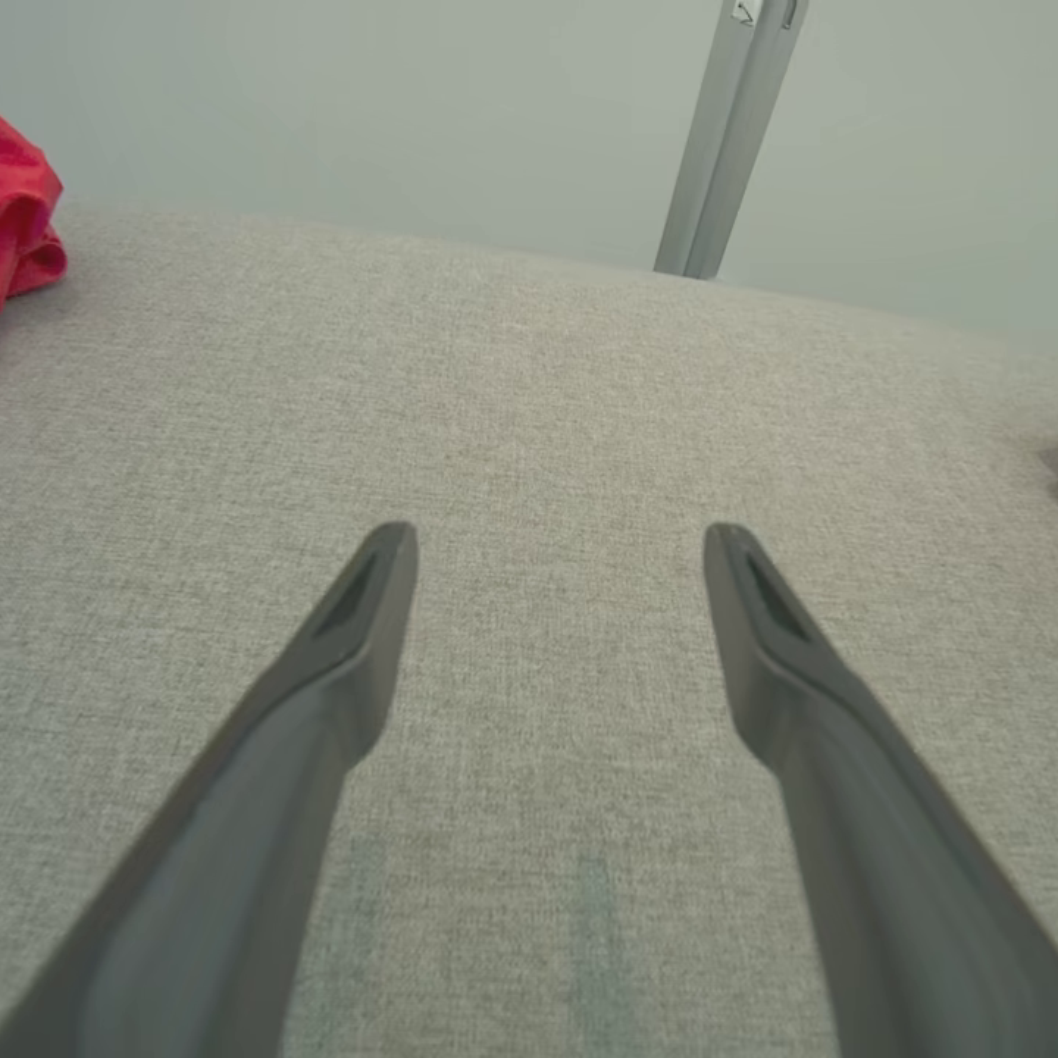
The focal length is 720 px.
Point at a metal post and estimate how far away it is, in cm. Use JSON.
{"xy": [728, 131], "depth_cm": 65.4}
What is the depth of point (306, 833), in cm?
6.8
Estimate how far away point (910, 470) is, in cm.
27.2
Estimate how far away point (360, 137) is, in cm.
64.4
